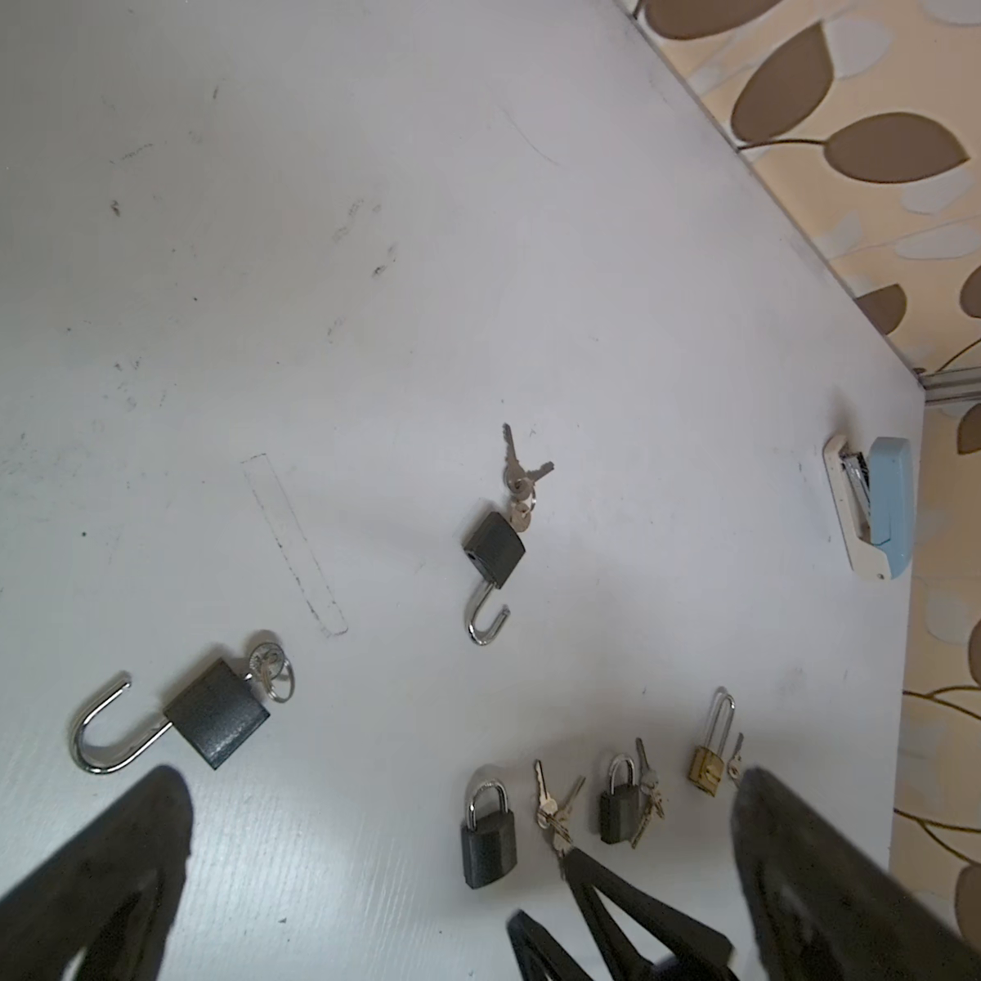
Viewed in portrait after a clockwise quarter-turn, does the brass padlock seen at (707,768) lie toward the top or bottom?
bottom
If this image is rotated 90 degrees counterclockwise, would the small dark padlock seen at (620,799) end up above or below the gripper?
above
After a horizontal flip of this photo, the brass padlock seen at (707,768) would be on which side of the gripper: right or left?
left
